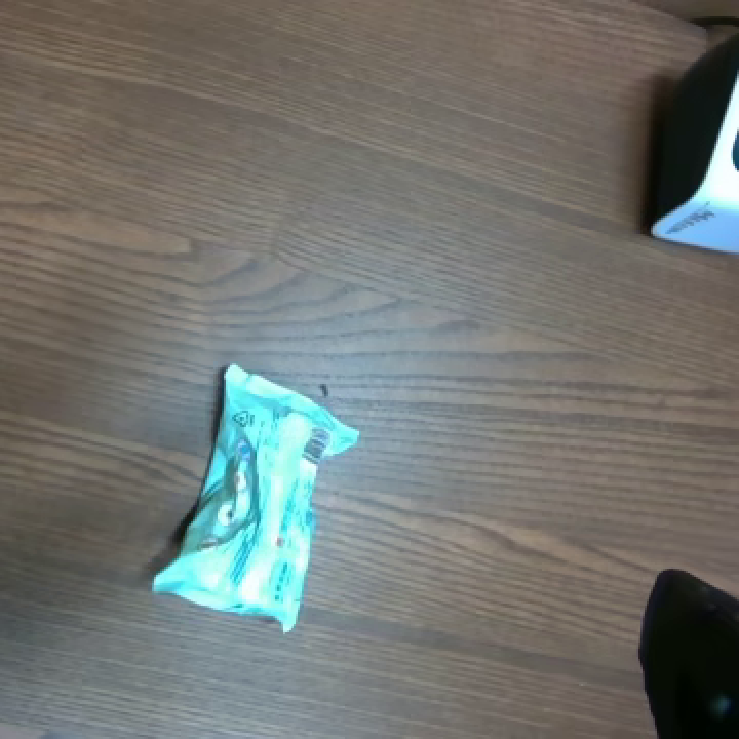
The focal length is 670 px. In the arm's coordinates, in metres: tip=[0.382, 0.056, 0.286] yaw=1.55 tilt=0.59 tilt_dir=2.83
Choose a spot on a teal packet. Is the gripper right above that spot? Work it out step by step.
Teal packet: at (235, 573)
Spot straight below the gripper: (183, 484)
Error right in the image: about 0.026 m
Error up in the image: about -0.043 m
Image right, in the arm's axes = (cos(yaw), sin(yaw)) = (cos(1.55), sin(1.55)) = (0.021, 1.000)
Image up, in the arm's axes = (-sin(yaw), cos(yaw)) = (-1.000, 0.021)
Move = error right * image right + error up * image up = 0.026 * (0.021, 1.000) + (-0.043) * (-1.000, 0.021) = (0.044, 0.025) m
New position = tip + move = (0.382, 0.056) + (0.044, 0.025) = (0.426, 0.081) m
Distance to move = sqrt(0.044^2 + 0.025^2) = 0.051 m
Lined up (within 0.02 m)? 0.051 >= 0.02, so no
